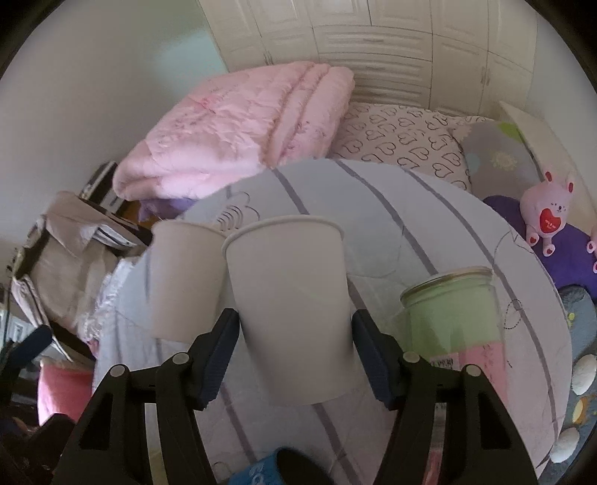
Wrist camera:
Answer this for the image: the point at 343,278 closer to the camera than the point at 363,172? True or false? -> True
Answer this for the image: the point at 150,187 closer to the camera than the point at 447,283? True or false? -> False
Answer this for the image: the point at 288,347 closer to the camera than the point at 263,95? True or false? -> True
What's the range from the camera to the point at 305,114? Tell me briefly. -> Roughly 28.5 inches from the viewpoint.
